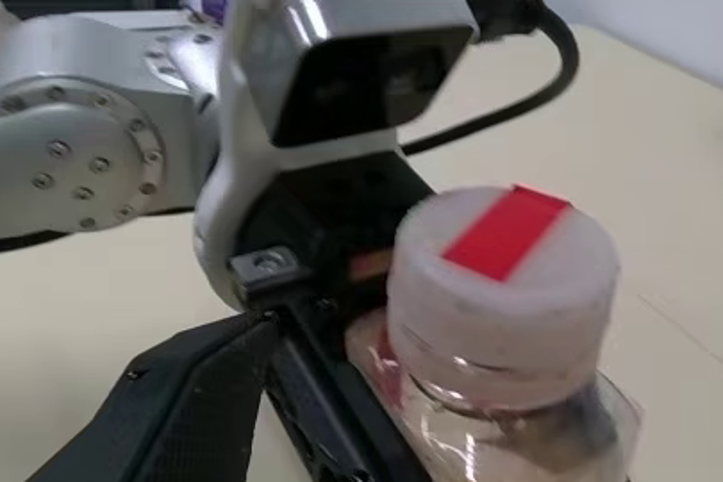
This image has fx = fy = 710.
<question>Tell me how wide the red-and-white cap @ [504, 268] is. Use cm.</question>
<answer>Maybe 3.8 cm.</answer>
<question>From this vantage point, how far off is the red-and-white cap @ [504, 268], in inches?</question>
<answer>4.6 in.</answer>
